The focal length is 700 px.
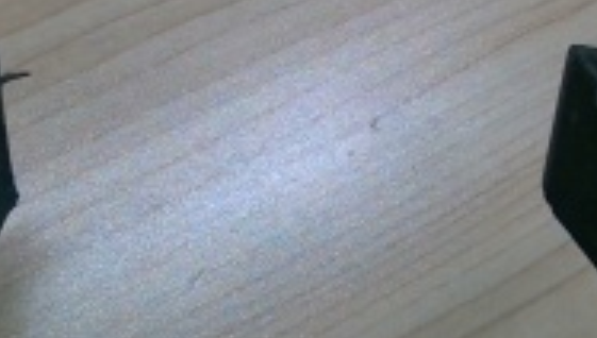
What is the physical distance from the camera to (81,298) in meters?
0.12

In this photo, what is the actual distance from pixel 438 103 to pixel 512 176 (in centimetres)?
2.2

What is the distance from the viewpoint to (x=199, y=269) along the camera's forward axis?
124 millimetres

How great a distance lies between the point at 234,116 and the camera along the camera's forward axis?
0.14 meters

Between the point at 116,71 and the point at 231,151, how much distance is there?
0.093 ft

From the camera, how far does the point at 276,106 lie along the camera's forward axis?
14.3 cm

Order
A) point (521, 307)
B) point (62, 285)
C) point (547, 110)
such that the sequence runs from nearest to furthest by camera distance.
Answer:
point (62, 285) → point (521, 307) → point (547, 110)

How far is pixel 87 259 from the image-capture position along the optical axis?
11.9cm

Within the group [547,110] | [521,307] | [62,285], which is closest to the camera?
[62,285]

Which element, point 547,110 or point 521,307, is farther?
point 547,110

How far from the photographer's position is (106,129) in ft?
0.43

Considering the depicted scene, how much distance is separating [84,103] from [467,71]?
8.6 centimetres

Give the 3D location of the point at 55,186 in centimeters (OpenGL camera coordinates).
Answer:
(-4.4, -0.3, -12.3)

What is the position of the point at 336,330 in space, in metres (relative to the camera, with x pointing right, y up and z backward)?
(0.006, -0.028, -0.126)

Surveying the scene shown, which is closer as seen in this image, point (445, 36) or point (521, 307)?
point (521, 307)

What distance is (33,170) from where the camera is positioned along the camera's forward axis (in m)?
0.12

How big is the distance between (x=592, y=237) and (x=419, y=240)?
0.04m

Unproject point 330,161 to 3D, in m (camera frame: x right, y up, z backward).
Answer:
(0.006, 0.002, -0.141)

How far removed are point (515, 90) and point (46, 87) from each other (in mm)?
103

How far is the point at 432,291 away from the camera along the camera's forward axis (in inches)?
5.28

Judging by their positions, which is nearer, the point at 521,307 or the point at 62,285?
the point at 62,285

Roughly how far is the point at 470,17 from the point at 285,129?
6.0 cm

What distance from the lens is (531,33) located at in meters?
0.17
